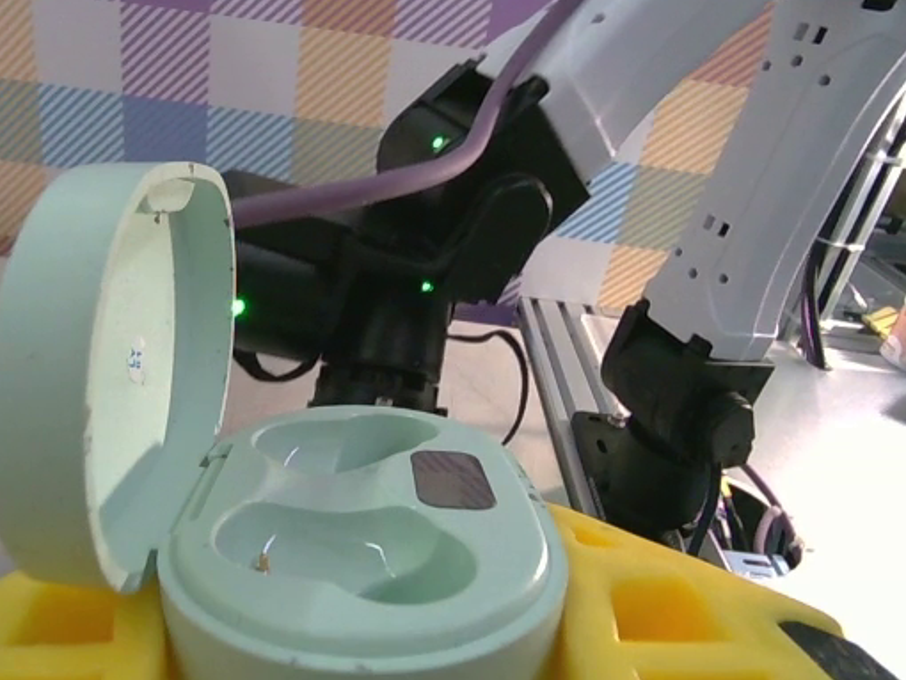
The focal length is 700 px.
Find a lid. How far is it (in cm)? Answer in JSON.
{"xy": [114, 242], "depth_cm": 6.7}
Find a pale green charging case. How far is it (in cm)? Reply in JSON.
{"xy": [359, 560], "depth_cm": 7.6}
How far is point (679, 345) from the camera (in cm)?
40.8
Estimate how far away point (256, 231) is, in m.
0.264
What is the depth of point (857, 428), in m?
0.612
